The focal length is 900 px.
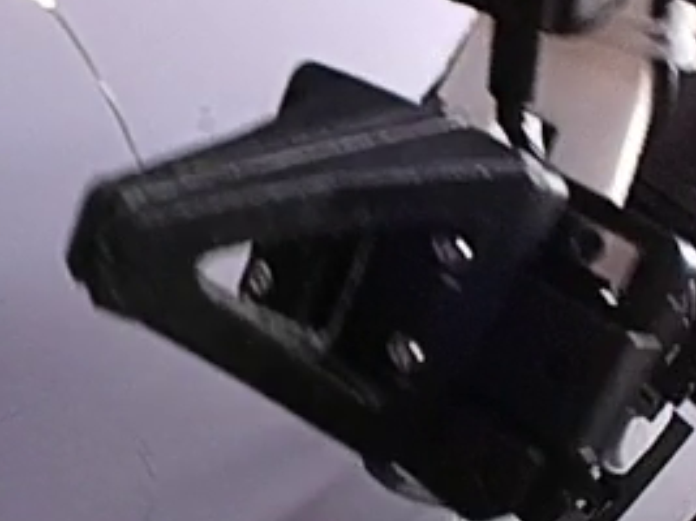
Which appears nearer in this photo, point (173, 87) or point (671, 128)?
point (671, 128)

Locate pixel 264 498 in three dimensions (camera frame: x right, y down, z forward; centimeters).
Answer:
(-6.1, 17.9, 65.7)

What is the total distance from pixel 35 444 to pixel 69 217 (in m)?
0.17

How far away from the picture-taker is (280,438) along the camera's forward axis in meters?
0.66

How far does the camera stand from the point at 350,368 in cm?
16.6

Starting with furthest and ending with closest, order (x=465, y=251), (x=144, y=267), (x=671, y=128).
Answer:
(x=671, y=128) > (x=465, y=251) > (x=144, y=267)

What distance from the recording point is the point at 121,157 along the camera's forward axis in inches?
25.07

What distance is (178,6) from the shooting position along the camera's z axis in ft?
2.10

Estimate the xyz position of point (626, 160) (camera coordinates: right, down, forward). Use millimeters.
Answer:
(59, -22, 183)

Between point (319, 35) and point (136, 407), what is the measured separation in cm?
30.8

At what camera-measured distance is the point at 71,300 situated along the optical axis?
2.087 feet

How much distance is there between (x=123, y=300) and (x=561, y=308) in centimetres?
8.5

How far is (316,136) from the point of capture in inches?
6.08

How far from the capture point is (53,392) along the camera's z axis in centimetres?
63.6

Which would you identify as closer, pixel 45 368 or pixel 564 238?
pixel 564 238

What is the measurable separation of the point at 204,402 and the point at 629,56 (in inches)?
20.54

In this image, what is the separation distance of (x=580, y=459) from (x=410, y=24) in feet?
1.76

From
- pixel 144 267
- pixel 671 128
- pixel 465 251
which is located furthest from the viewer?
pixel 671 128

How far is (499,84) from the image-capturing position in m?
0.18

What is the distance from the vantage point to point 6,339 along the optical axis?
63.0 centimetres

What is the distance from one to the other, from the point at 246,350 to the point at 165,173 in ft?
0.10

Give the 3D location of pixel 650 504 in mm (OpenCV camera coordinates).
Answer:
(253, 190, 690)

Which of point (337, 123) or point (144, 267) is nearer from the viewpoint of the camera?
point (144, 267)
